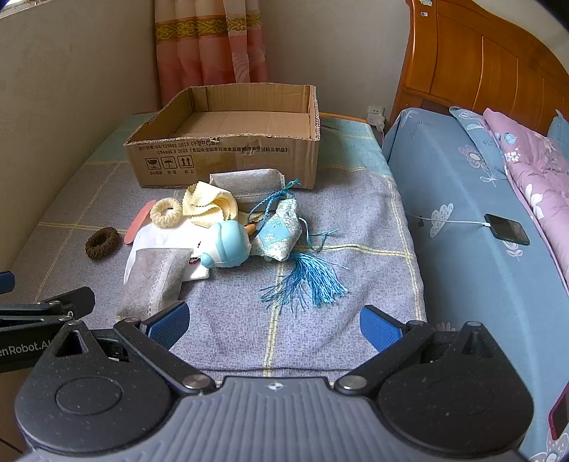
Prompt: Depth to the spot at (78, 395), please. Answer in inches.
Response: 1.6

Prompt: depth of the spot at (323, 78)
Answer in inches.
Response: 40.3

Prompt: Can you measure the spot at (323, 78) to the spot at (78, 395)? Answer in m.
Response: 1.289

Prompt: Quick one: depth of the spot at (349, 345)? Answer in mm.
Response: 216

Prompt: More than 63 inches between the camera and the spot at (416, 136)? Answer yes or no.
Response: no

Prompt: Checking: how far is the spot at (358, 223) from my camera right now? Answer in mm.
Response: 310

